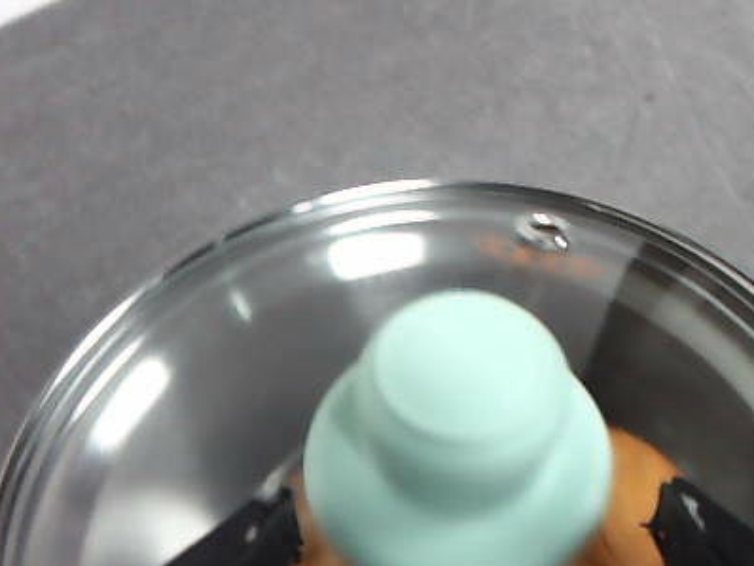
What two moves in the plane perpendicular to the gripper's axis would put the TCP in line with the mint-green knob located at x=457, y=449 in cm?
left 0.4 cm, up 1.1 cm
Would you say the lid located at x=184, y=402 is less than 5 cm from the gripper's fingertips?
no
